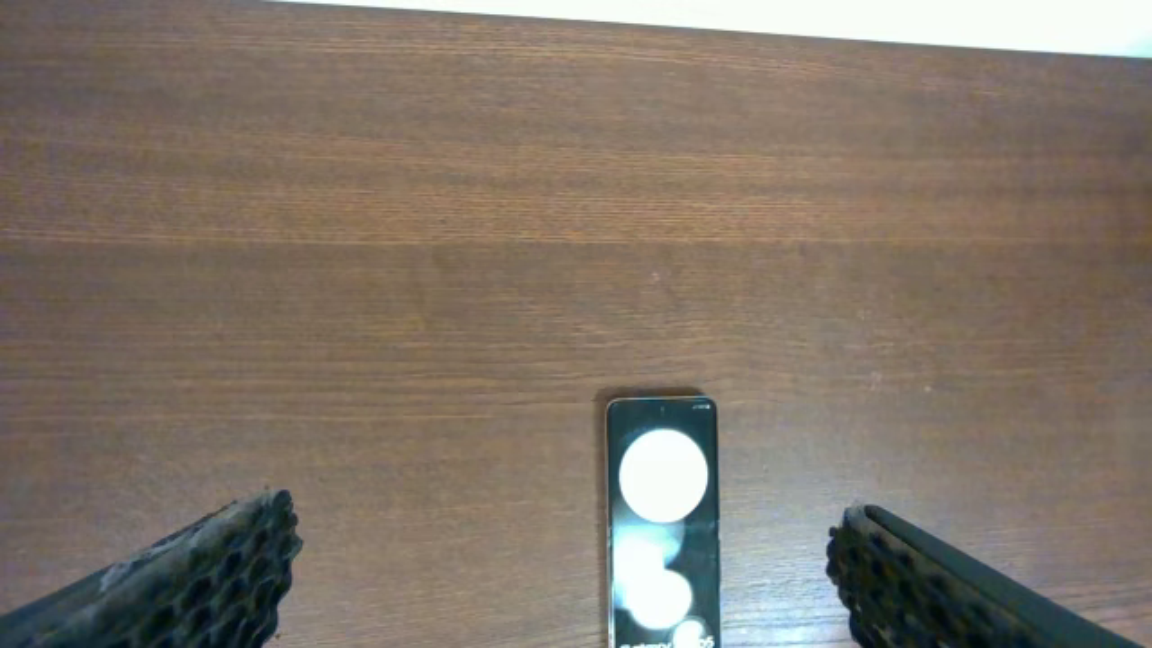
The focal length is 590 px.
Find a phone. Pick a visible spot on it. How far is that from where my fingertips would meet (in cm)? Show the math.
Where the fingertips would meet: pixel (571, 532), depth ≈ 9.5 cm
Phone: pixel (661, 429), depth ≈ 36.4 cm
Ahead = object depth - fingertip depth = 36.4 - 9.5 = 26.9 cm
Right of the fingertips ≈ 5.3 cm
Down from the fingertips ≈ 3.1 cm
Total distance = √(ahead² + right² + down²) = √(26.9² + 5.3² + 3.1²) = 27.6 cm
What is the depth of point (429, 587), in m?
0.34
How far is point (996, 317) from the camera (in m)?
0.42
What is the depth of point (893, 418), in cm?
39.9
